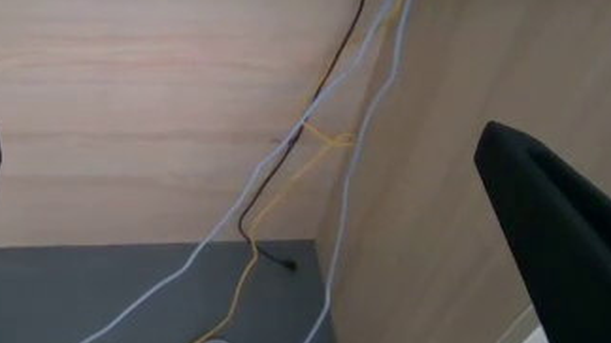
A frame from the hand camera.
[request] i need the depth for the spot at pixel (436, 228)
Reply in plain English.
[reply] The distance between the lens and the spot at pixel (436, 228) is 82.9 cm.
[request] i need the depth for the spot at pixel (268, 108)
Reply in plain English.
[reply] The distance between the lens and the spot at pixel (268, 108) is 102.2 cm.
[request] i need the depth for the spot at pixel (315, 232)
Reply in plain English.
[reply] The distance between the lens and the spot at pixel (315, 232) is 129.7 cm.
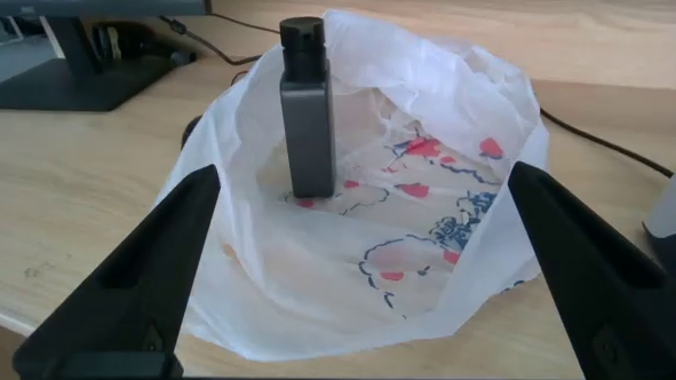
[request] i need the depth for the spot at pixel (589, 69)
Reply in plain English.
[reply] The distance between the lens and the spot at pixel (589, 69) is 48.5 cm.
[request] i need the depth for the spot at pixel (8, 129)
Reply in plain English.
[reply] The distance between the lens and the spot at pixel (8, 129) is 46.4 cm.
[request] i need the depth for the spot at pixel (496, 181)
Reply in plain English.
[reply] The distance between the lens and the spot at pixel (496, 181) is 33.2 cm.
